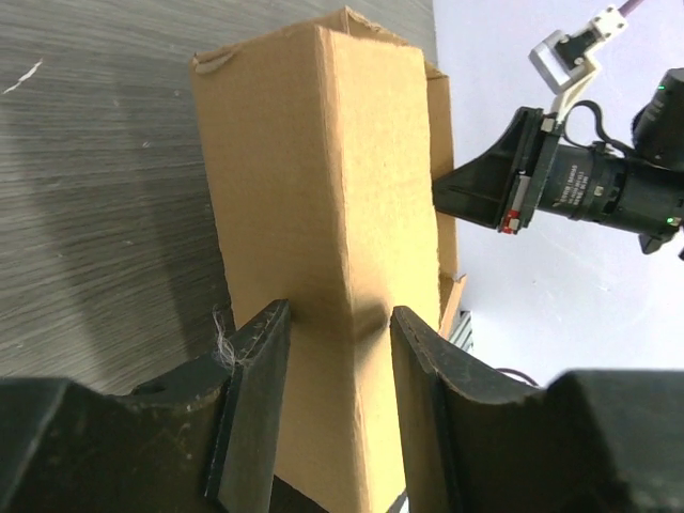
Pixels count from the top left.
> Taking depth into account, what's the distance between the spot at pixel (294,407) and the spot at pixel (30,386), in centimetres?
about 14.0 cm
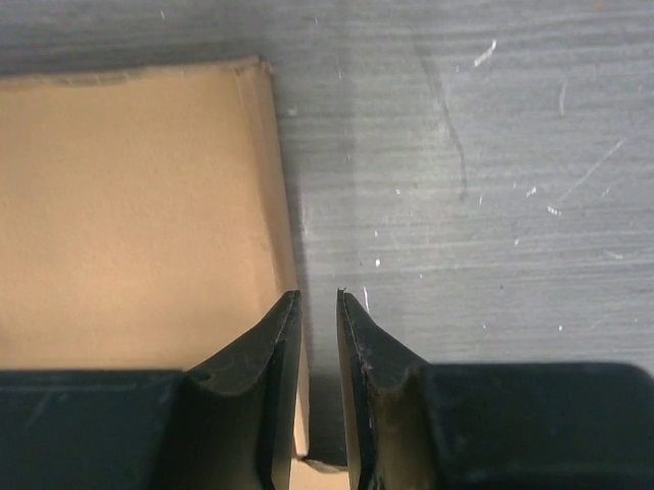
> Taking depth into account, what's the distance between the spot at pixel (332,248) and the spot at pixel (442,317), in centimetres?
about 8.2 cm
